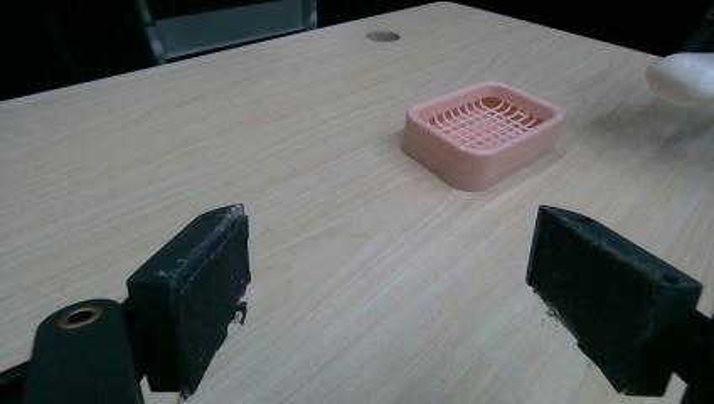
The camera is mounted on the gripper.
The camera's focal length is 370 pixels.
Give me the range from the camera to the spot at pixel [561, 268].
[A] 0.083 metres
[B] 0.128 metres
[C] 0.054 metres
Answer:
[A] 0.083 metres
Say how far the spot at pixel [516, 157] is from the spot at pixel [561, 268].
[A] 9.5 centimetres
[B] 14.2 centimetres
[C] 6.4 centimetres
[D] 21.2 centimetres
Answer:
[D] 21.2 centimetres
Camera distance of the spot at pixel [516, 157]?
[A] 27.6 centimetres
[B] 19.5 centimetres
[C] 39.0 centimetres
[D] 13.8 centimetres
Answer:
[A] 27.6 centimetres
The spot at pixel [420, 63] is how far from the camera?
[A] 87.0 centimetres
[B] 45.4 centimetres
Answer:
[B] 45.4 centimetres
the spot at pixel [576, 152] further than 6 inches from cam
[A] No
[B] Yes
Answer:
[B] Yes
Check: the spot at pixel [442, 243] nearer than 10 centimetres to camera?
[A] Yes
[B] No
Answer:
[B] No
